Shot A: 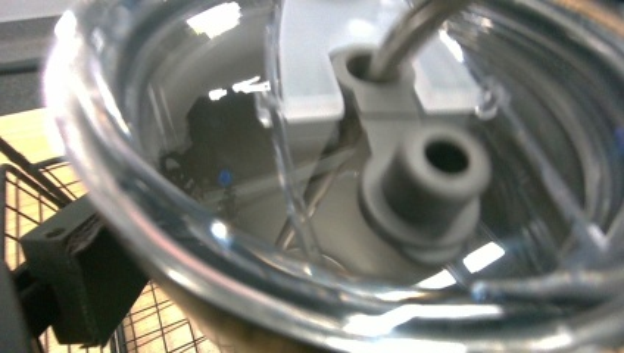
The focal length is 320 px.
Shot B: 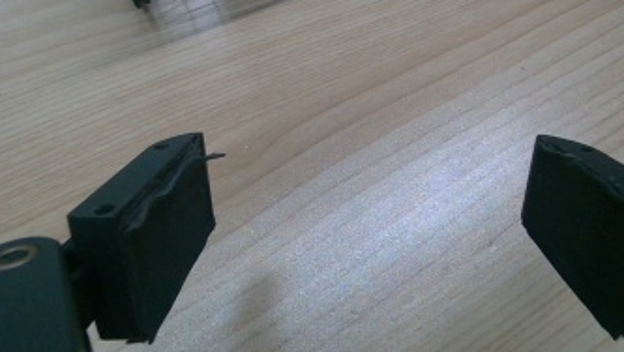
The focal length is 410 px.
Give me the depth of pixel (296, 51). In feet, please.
Approximately 0.6 feet.

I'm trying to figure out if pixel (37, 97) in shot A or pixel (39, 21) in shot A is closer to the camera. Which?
Pixel (37, 97) in shot A.

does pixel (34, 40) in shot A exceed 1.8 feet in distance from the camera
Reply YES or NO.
YES.

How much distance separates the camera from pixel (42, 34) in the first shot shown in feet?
Approximately 4.2 feet.

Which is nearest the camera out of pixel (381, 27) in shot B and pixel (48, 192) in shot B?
Pixel (48, 192) in shot B.

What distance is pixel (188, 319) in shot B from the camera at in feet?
Approximately 0.4 feet.

